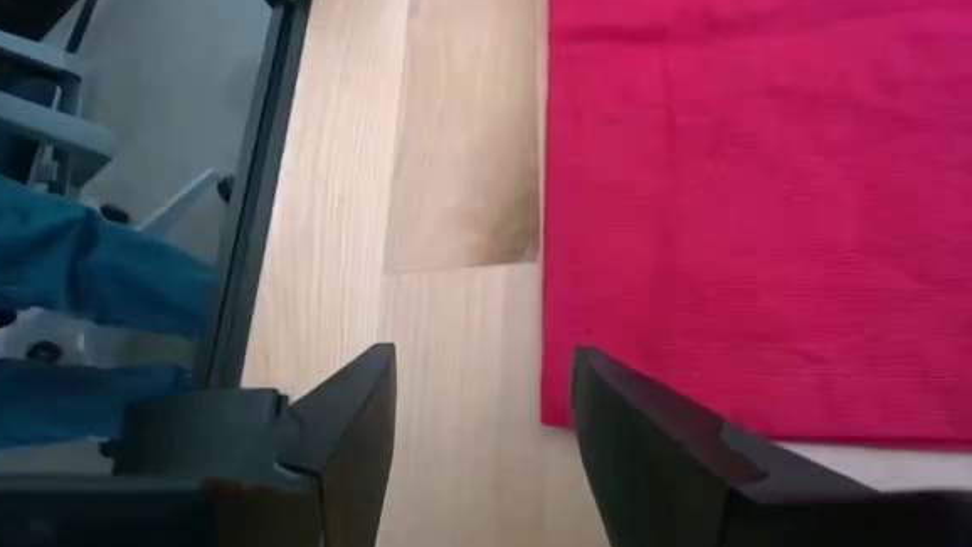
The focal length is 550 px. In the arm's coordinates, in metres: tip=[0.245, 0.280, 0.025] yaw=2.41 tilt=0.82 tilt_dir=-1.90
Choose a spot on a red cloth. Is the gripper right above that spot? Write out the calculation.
Red cloth: pixel (760, 165)
Spot straight below the gripper: (529, 390)
Offset right in the picture ≈ 0.062 m
Offset up in the picture ≈ 0.051 m
Picture right, in the arm's axes = (cos(yaw), sin(yaw)) = (cos(2.41), sin(2.41)) = (-0.744, 0.668)
Picture up, in the arm's axes = (-sin(yaw), cos(yaw)) = (-0.668, -0.744)
Move = offset right * picture right + offset up * picture up = 0.062 * (-0.744, 0.668) + 0.051 * (-0.668, -0.744) = (-0.080, 0.003) m
New position = tip + move = (0.245, 0.280) + (-0.080, 0.003) = (0.165, 0.283) m
Length of the move = sqrt((-0.080)^2 + 0.003^2) = 0.080 m
Lined up (within 0.02 m)? 0.080 >= 0.02, so no
